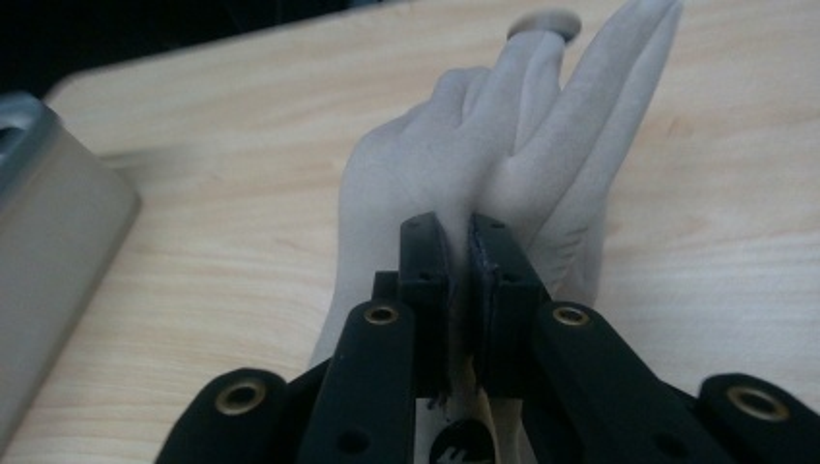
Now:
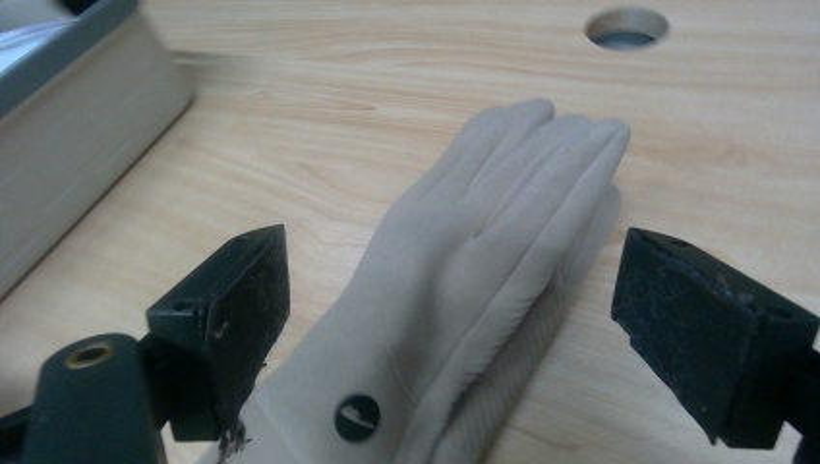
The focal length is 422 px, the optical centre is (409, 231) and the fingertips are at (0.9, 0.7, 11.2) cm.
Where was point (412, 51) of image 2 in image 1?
[352, 99]
